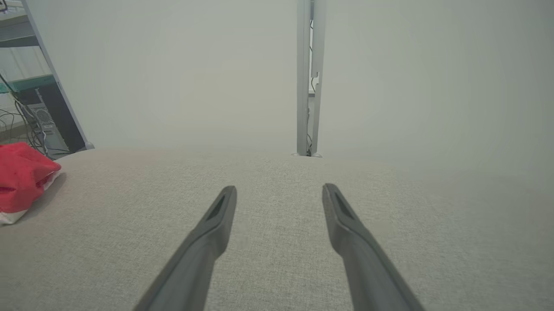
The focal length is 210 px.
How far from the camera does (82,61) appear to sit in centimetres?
75.8

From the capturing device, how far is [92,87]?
0.81m

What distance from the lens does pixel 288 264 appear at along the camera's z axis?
8.44 inches

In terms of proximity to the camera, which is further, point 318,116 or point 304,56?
point 318,116

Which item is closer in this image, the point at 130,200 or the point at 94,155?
the point at 130,200

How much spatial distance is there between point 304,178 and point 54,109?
6.206 feet

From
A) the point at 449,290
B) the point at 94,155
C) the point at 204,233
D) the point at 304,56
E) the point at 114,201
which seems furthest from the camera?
the point at 304,56

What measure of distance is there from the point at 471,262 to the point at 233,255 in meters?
0.25

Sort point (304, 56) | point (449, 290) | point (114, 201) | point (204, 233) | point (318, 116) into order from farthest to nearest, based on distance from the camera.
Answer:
point (318, 116), point (304, 56), point (114, 201), point (449, 290), point (204, 233)

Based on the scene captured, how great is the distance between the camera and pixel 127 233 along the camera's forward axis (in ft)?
0.85

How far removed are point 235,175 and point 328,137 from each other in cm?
43.5

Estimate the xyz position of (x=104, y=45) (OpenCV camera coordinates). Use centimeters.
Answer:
(-59.1, -44.1, 71.1)

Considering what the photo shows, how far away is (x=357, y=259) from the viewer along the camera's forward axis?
6.9 centimetres

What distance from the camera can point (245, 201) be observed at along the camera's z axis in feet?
0.99

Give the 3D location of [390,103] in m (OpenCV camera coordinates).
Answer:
(0.327, -0.203, 0.609)

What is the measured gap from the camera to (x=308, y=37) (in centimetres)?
58.2

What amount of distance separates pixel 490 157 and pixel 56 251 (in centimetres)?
97.7

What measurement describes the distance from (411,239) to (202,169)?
33.9cm

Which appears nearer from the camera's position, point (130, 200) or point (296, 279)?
point (296, 279)

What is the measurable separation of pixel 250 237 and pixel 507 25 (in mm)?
738

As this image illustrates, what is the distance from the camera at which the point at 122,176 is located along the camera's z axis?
1.255ft

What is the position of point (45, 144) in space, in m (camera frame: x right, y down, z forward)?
(-1.613, -0.203, 1.432)

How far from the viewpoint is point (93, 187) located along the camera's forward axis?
0.36 meters
